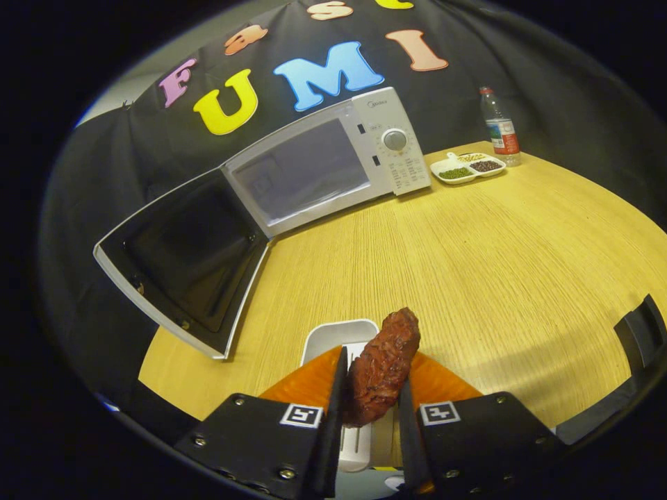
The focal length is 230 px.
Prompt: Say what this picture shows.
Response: A gripper holds a reddish-brown piece of food over a wooden table, with an open white microwave in front of a dark curtain.

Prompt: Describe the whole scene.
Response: A gripper holds a reddish-brown piece of food that looks like meat above a wooden table, with a white tray below it. A white microwave with its door open stands on the table, near a divided dish of small foods and a plastic bottle. Behind them is a dark curtain with colorful letters on it.

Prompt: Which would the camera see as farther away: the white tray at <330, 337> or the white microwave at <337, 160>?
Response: I think the white microwave.

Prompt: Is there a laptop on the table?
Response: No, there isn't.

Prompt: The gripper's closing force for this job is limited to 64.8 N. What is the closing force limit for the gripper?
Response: 64.8 N

